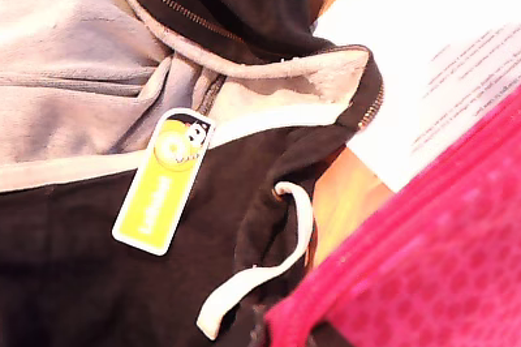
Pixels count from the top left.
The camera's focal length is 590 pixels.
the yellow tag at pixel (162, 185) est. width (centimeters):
4
